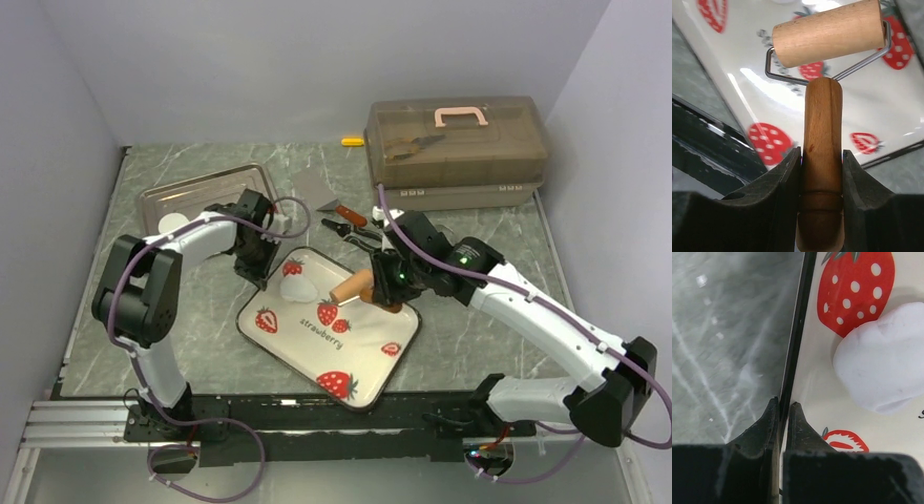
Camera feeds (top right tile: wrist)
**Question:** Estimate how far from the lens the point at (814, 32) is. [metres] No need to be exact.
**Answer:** 0.18 m

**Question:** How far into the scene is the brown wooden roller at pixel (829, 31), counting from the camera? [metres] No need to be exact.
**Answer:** 0.17 m

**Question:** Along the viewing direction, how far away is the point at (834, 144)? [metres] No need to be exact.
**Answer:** 0.13 m

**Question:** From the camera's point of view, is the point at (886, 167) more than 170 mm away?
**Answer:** Yes

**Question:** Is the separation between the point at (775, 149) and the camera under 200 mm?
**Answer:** No

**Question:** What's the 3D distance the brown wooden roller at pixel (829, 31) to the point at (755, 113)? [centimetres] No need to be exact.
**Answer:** 21 cm

